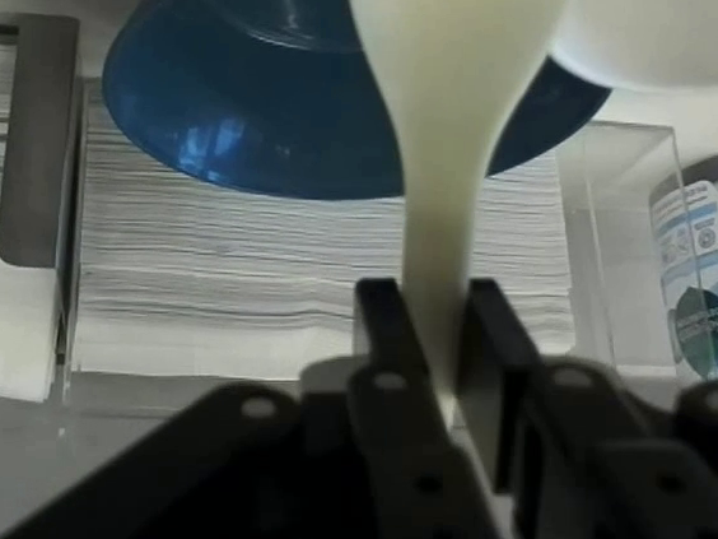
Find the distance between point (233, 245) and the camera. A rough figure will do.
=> Approx. 415 millimetres.
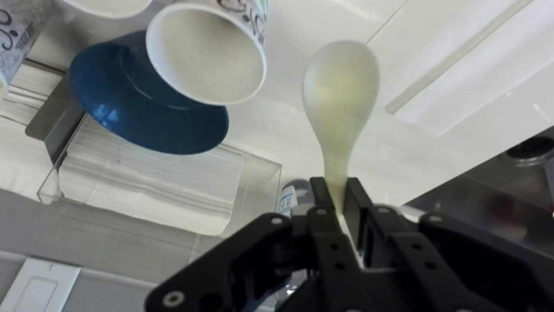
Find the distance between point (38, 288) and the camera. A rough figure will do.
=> Approx. 421 millimetres.
